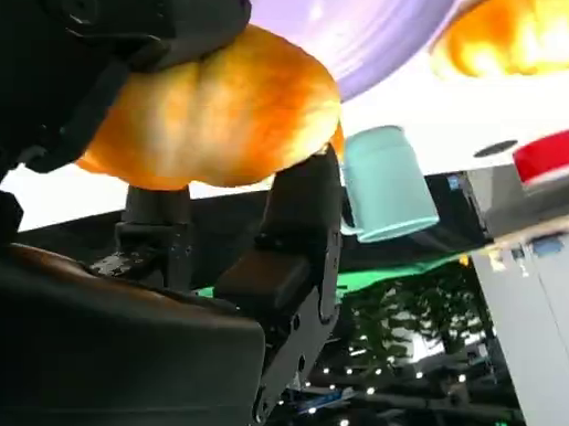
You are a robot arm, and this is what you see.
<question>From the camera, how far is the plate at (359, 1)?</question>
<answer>Around 21.4 centimetres</answer>
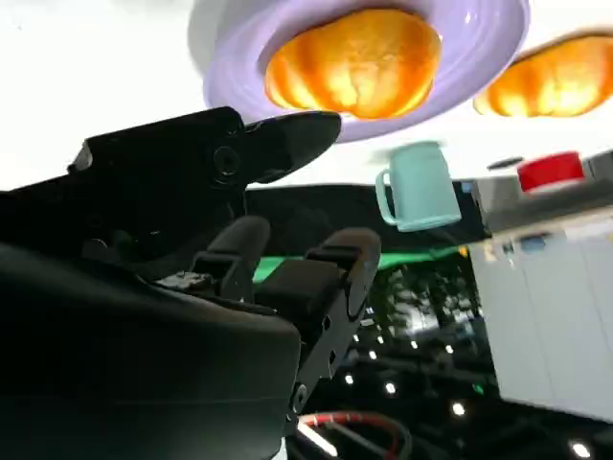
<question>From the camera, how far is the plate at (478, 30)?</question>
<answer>Around 22.5 centimetres</answer>
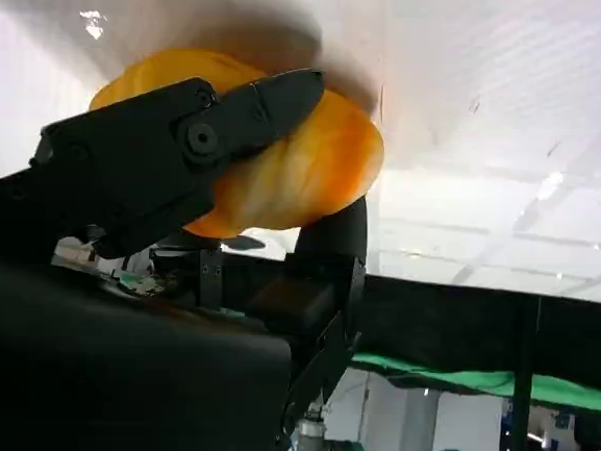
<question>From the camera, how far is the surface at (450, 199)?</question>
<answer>Around 21.4 centimetres</answer>
